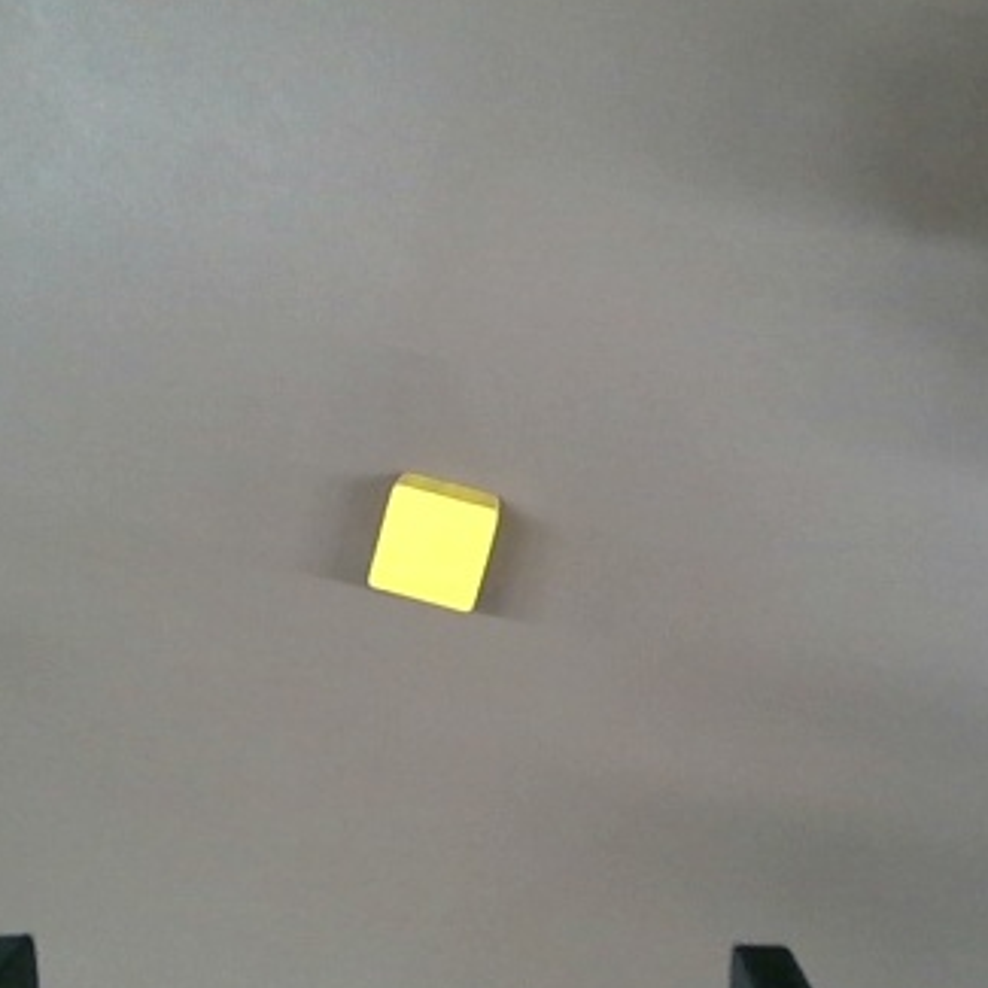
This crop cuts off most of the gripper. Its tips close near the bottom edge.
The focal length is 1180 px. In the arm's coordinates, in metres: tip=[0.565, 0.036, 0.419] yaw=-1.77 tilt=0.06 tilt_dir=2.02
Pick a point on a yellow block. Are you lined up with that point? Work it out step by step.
Yellow block: at (433, 539)
Where the gripper would land: (477, 553)
Error right in the picture ≈ -0.021 m
Error up in the picture ≈ 0.006 m
Picture right, in the arm's axes = (cos(yaw), sin(yaw)) = (cos(-1.77), sin(-1.77)) = (-0.198, -0.980)
Picture up, in the arm's axes = (-sin(yaw), cos(yaw)) = (0.980, -0.198)
Move = error right × picture right + error up × picture up = -0.021 × (-0.198, -0.980) + 0.006 × (0.980, -0.198) = (0.010, 0.019) m
Target = tip + move = (0.565, 0.036) + (0.010, 0.019) = (0.575, 0.055) m
Length of the move = √(0.010² + 0.019²) = 0.021 m
Lined up (within 0.02 m)? 0.021 ≥ 0.02, so no
